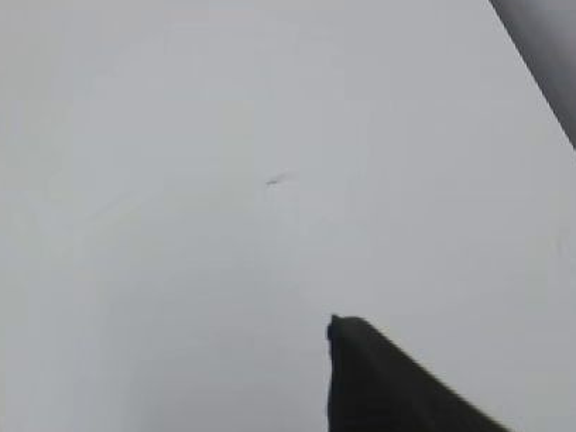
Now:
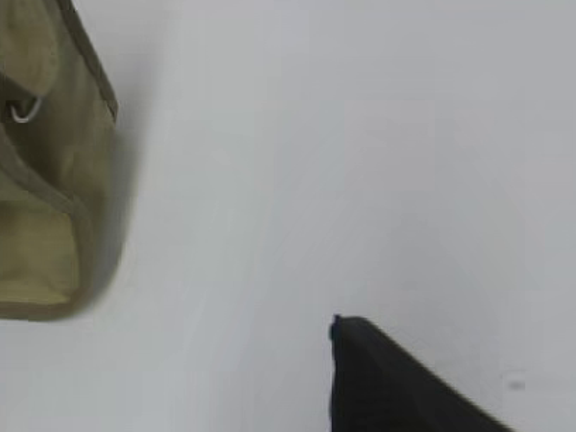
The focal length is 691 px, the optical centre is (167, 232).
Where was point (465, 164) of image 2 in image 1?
[187, 36]
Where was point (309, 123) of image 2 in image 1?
[44, 36]
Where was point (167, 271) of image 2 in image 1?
out of view
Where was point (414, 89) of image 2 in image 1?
out of view
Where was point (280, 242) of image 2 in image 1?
[37, 129]
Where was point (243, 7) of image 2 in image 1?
out of view
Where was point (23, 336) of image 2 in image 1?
out of view
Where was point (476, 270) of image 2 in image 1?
[218, 107]
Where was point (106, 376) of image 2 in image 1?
out of view
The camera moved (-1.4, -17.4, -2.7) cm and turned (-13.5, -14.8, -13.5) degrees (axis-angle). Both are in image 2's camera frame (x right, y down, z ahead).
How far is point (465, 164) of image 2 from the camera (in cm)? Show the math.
Same point in image 1: (187, 36)
Lens distortion: small
Without the rotation = (187, 36) rotated by (13.5, 14.8, 13.5) degrees = (458, -137)
Disparity in y = -137 − 164 = -301 px
Pixels from centre = -137 − 232 = -369 px
Depth = (focal length × move down − pixels from centre × move ahead) / disparity = (691 × (-17.4) − (-369) × (-2.7)) / (-301) = (-12023.4 − 996.3) / (-301) = -13019.7 / (-301) = 43.3 cm
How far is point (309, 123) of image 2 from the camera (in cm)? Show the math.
Same point in image 1: (44, 36)
Lens distortion: small
Without the rotation = (44, 36) rotated by (13.5, 14.8, 13.5) degrees = (294, -159)
Disparity in y = -159 − 123 = -282 px
Pixels from centre = -159 − 232 = -391 px
Depth = (focal length × move down − pixels from centre × move ahead) / disparity = (691 × (-17.4) − (-391) × (-2.7)) / (-282) = (-12023.4 − 1055.7) / (-282) = -13079.1 / (-282) = 46.4 cm
